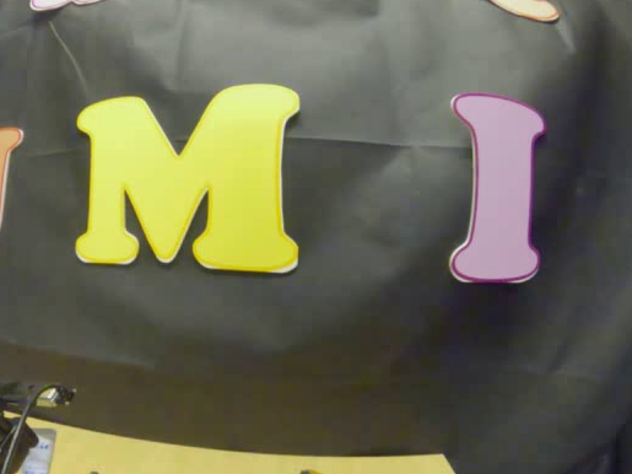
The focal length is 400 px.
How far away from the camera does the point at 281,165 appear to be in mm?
539

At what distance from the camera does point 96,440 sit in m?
0.479

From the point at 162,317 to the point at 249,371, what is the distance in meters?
0.153

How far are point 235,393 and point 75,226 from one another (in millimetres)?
383

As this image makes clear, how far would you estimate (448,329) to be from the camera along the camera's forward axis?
53.0cm

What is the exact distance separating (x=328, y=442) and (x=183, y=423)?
23.5cm

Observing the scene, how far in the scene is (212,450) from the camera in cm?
52.2

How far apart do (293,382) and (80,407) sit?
36.1 centimetres

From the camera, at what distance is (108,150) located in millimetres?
538

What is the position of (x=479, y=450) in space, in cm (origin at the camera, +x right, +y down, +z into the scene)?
(31.7, 38.6, 55.4)

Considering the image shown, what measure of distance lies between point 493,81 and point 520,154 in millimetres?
146

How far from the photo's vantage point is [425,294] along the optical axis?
52.3cm

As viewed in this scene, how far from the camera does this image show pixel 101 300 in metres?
0.512

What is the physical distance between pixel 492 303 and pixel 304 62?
0.481 meters

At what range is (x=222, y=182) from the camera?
537mm

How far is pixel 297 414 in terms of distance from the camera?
529 millimetres

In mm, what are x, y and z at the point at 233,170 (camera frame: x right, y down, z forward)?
(-110, -108, 538)

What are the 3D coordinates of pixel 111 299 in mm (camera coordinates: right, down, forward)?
(-298, 98, 513)
